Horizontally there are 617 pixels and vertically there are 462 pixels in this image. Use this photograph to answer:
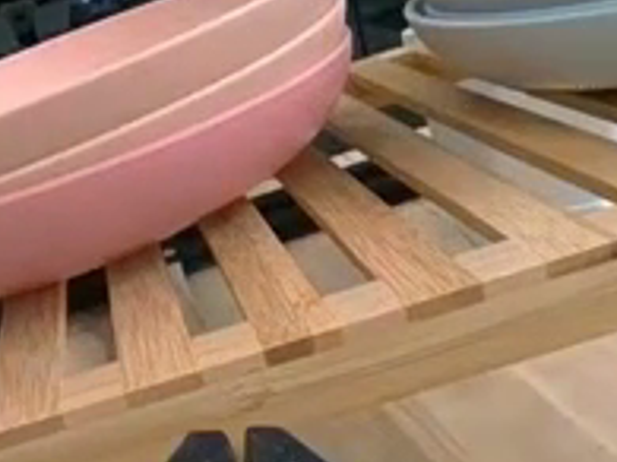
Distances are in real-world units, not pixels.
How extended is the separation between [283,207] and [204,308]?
67mm

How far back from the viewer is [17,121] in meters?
0.205

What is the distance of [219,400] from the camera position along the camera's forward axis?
19.1 centimetres

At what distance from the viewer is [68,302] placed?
244 millimetres

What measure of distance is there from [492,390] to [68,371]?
329 mm

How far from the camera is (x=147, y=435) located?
0.620 feet

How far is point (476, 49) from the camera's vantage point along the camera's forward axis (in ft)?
0.936

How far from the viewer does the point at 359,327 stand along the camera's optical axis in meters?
0.194

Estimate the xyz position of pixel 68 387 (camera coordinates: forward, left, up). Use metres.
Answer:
(0.194, 0.047, -0.030)

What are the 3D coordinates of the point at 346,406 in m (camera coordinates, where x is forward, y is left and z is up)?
(0.197, -0.006, -0.033)

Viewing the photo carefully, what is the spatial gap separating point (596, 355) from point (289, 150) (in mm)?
315

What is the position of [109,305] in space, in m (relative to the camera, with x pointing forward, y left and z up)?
(0.245, 0.049, -0.018)

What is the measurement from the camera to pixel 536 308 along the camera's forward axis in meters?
0.201

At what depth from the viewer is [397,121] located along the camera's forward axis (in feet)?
1.093

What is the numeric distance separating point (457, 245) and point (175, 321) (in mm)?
59

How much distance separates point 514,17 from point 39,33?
1.141 feet

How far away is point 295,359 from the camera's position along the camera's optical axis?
192mm

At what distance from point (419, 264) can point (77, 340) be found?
0.074m
